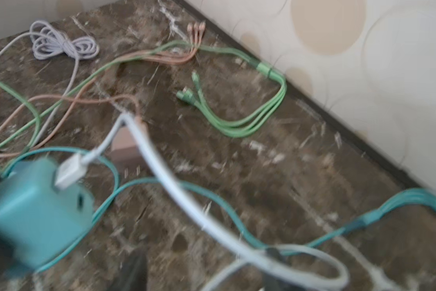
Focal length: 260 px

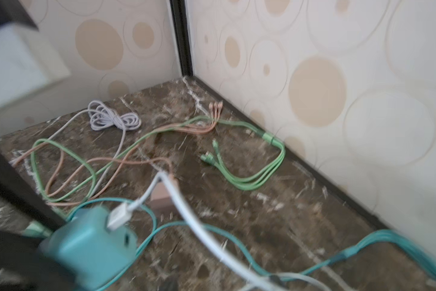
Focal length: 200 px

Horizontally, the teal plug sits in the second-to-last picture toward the left.
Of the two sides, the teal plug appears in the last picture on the left.
